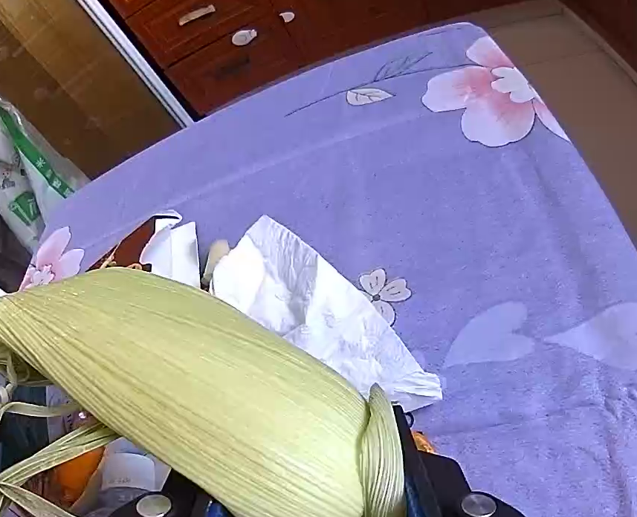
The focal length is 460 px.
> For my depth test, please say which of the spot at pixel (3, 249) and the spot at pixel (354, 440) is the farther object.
the spot at pixel (3, 249)
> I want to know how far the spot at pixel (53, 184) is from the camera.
102.9 cm
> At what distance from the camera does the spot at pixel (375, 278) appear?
27.1 cm
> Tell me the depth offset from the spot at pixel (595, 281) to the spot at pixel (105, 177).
33.6 cm
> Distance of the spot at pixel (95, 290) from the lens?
11.1 cm
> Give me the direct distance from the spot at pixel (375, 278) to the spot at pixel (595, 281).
12.8 cm
